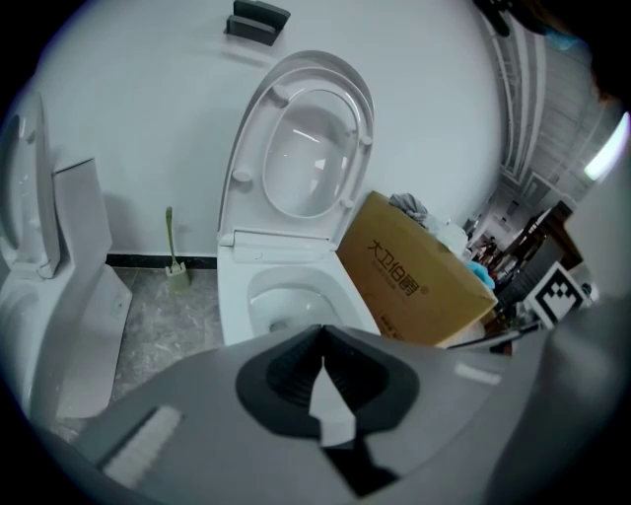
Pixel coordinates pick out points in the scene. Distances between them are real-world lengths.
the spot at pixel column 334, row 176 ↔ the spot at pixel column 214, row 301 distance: 0.744 m
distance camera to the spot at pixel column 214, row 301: 0.607 m
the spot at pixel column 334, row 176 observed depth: 0.414 m
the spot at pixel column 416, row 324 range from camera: 0.563 m
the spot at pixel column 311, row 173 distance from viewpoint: 0.398 m
